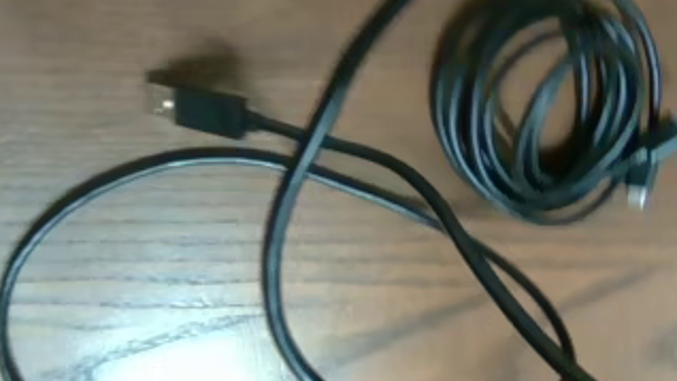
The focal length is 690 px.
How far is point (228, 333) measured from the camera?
0.279 meters

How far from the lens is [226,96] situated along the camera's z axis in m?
0.252

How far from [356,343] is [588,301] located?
0.394ft

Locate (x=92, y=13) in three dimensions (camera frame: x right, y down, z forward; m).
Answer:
(-0.086, -0.062, 0.240)

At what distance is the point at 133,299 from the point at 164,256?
2.1 centimetres

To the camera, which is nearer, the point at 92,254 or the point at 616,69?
the point at 92,254

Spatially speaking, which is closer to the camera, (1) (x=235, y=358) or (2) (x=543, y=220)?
(1) (x=235, y=358)

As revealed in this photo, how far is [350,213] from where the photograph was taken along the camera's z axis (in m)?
0.287

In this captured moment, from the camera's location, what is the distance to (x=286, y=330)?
0.287 m

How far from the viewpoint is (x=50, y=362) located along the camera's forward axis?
0.842ft

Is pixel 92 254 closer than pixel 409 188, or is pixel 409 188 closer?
pixel 92 254

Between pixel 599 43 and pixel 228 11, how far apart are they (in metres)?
0.156

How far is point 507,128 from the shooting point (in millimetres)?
304

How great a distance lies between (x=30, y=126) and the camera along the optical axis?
0.786 ft

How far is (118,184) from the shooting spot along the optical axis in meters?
0.252

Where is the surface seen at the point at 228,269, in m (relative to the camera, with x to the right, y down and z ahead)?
(-0.044, 0.032, 0.274)

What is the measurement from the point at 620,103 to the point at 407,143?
0.314 ft

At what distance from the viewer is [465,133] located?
11.28 inches

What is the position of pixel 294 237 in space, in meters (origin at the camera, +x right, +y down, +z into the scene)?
(-0.018, 0.019, 0.281)

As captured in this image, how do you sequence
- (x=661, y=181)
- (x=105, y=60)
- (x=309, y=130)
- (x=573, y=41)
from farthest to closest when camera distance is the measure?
1. (x=661, y=181)
2. (x=573, y=41)
3. (x=309, y=130)
4. (x=105, y=60)

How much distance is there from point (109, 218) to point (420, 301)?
137 millimetres

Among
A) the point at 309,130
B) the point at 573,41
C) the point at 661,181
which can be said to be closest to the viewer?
the point at 309,130

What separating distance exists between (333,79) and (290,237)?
0.065 m
